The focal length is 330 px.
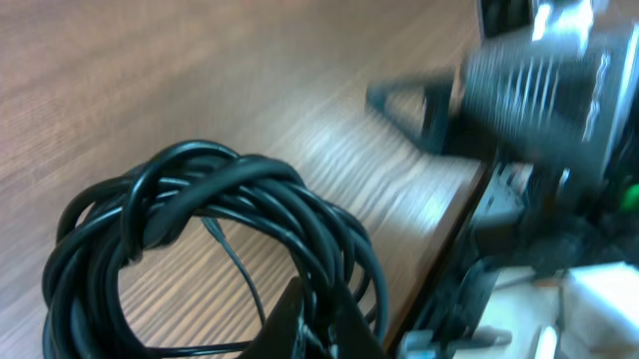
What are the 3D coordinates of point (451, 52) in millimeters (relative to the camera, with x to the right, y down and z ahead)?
(213, -207, 519)

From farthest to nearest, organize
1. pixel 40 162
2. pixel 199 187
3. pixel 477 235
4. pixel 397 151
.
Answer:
pixel 397 151, pixel 477 235, pixel 40 162, pixel 199 187

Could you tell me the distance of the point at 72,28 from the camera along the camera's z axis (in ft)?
0.966

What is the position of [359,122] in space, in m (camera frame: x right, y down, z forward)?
(0.049, -0.072, 0.401)

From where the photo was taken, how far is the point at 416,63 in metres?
0.477

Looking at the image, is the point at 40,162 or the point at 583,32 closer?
the point at 583,32

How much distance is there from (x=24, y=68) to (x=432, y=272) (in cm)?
44.8

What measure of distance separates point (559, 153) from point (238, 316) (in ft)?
0.863

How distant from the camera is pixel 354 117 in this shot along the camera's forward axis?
0.400 meters

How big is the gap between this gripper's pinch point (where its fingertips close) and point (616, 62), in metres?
0.170

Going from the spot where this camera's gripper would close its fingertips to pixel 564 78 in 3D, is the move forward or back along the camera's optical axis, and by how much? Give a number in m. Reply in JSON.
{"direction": "forward", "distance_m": 0.053}

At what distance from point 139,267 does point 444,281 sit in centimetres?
30.5

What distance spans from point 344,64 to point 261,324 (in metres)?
0.319

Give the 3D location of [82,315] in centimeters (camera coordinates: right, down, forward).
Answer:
(-6.5, 3.7, 8.7)

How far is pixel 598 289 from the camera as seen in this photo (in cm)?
29.2

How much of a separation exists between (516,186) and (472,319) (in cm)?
19.8

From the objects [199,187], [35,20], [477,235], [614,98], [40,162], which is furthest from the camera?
[477,235]

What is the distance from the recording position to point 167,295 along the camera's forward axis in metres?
0.265

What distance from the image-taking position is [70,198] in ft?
0.841

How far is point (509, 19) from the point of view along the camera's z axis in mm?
212

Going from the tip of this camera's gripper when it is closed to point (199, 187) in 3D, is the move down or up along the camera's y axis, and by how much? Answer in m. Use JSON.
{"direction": "up", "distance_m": 0.032}

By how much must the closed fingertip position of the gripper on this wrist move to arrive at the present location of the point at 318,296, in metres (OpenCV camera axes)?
(0.000, -0.003, -0.010)

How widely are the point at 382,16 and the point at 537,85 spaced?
382 millimetres

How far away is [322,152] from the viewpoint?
1.204ft

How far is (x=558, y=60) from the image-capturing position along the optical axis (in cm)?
14.8

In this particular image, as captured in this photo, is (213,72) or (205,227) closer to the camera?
(205,227)
